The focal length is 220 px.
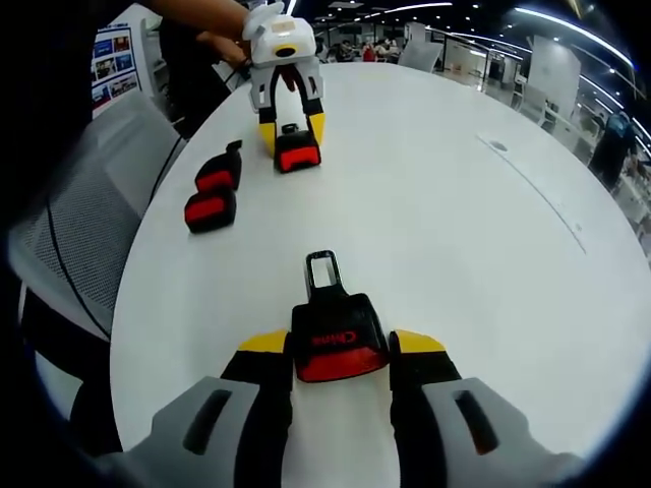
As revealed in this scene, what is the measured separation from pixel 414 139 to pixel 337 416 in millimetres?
359

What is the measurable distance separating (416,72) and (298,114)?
38.90 inches

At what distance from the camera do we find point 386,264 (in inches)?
6.34

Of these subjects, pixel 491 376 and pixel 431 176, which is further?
pixel 431 176

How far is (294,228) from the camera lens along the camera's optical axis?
0.623ft

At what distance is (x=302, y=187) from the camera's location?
227 millimetres

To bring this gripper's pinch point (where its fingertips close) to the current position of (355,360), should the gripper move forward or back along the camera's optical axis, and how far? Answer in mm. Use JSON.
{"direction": "back", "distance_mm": 29}

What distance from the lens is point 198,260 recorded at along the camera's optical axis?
17.1cm

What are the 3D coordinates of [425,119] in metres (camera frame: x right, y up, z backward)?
(0.194, 0.252, -0.372)

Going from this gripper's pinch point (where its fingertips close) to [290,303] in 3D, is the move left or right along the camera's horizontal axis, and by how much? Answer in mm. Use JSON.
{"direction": "left", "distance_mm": 34}

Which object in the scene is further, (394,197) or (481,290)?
(394,197)

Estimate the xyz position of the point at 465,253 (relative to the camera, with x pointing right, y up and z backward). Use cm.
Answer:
(11.5, -1.3, -16.2)

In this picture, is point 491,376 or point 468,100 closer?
point 491,376

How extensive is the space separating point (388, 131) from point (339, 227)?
233mm

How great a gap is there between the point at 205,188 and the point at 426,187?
0.25 m

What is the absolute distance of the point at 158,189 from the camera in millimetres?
266

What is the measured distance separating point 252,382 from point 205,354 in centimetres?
9.0

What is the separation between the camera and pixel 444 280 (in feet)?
0.49

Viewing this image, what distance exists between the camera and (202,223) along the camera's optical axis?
179mm

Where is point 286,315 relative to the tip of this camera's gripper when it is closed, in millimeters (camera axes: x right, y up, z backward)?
(-36, 9, -13)

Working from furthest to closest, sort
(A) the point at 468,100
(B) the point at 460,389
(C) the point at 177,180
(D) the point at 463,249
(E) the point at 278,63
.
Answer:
(A) the point at 468,100 → (C) the point at 177,180 → (E) the point at 278,63 → (D) the point at 463,249 → (B) the point at 460,389

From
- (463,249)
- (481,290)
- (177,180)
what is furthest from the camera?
(177,180)

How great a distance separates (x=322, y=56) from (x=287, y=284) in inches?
197.55

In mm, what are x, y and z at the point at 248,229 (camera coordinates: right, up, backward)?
(-80, 9, -192)

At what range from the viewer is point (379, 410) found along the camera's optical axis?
9.5 cm

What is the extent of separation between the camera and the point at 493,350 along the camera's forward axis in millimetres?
107

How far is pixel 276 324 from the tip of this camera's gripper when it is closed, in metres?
0.04
